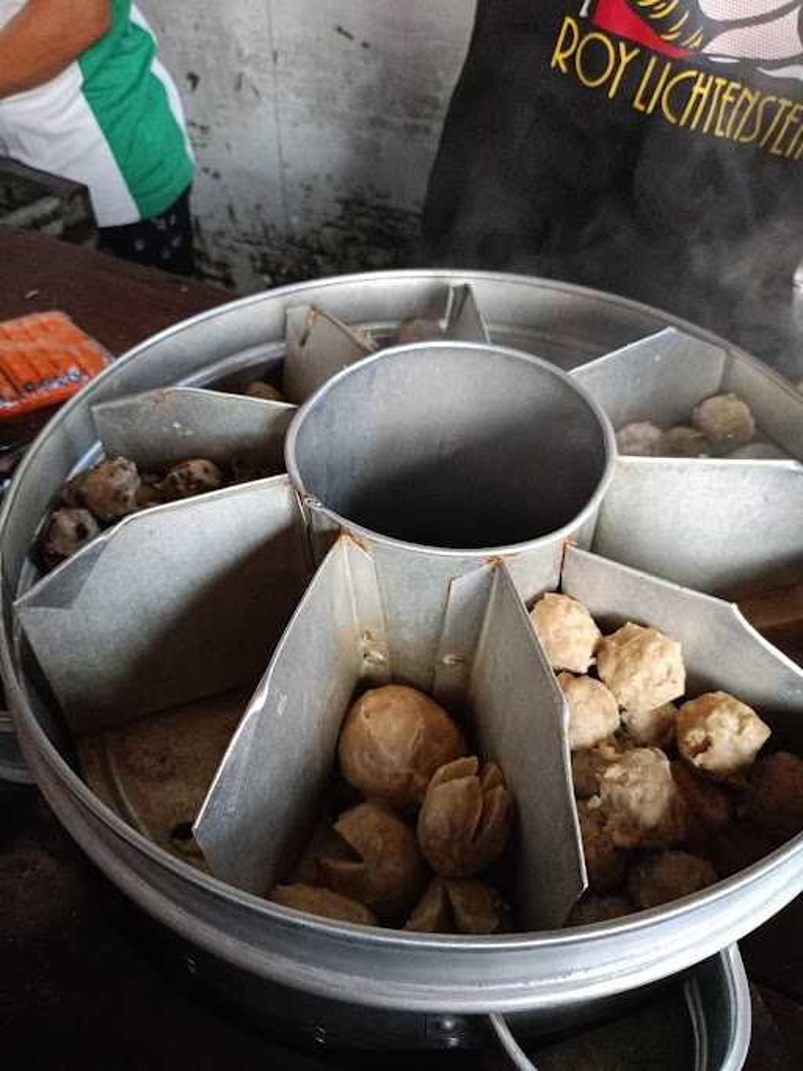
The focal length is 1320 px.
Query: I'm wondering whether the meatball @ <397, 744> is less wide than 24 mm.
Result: No.
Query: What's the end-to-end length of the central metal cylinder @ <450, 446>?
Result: 170 mm.
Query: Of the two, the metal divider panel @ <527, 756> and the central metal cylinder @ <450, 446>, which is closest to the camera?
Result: The metal divider panel.
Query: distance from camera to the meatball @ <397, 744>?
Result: 585 mm.
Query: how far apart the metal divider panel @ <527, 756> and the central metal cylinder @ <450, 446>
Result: 216 mm.
